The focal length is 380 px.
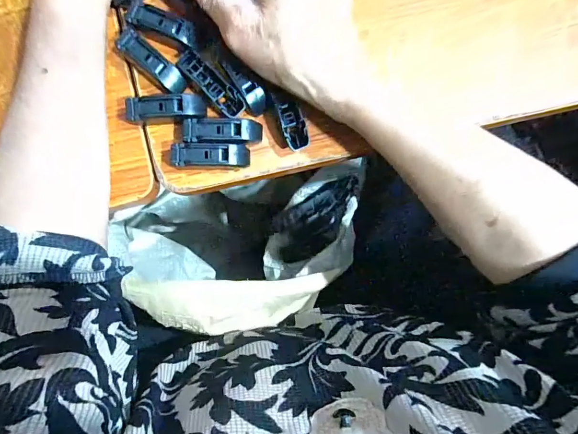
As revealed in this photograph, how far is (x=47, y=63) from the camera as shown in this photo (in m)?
0.215

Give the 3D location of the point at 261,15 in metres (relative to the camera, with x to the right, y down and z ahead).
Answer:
(-0.019, -0.115, 0.227)

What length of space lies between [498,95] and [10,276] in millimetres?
347

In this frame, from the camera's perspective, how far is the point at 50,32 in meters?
0.218

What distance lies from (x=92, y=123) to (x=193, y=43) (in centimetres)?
9.1

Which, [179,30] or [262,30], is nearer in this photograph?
[262,30]

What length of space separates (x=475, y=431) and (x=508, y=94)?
0.240m

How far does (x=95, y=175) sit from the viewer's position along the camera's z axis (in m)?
0.233

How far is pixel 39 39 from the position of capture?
215 mm

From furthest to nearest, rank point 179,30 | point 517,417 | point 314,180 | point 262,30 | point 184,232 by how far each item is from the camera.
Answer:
point 184,232, point 314,180, point 179,30, point 262,30, point 517,417

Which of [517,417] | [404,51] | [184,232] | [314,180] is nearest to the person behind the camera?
[517,417]

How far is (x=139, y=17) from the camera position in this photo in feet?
0.860

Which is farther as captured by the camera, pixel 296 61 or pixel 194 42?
pixel 194 42

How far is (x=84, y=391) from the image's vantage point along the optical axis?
172 mm

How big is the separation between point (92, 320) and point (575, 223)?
0.283 m

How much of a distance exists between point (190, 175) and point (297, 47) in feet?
0.363

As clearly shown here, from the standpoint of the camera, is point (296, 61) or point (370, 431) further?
point (296, 61)

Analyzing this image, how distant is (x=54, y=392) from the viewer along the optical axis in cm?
15.9

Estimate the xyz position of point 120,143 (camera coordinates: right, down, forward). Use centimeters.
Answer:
(-12.9, -5.5, 27.5)

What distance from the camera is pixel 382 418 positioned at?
0.198 m

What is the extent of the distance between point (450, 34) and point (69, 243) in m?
0.302

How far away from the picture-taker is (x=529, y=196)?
9.94 inches

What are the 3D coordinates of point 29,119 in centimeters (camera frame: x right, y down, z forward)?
(-15.5, -5.8, 21.0)
